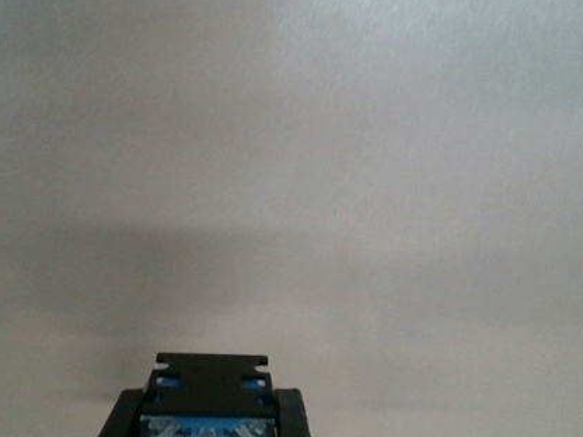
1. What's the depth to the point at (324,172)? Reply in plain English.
Its depth is about 8.3 inches.
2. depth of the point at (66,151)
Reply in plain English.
Estimated at 7.8 inches.
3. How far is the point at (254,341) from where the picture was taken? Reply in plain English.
I'd estimate 9.4 inches.
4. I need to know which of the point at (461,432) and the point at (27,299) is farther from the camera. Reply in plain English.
The point at (461,432) is more distant.
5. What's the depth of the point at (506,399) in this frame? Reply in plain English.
Somewhere near 10.4 inches.
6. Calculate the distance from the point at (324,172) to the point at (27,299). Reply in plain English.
About 5.3 inches, straight-line.
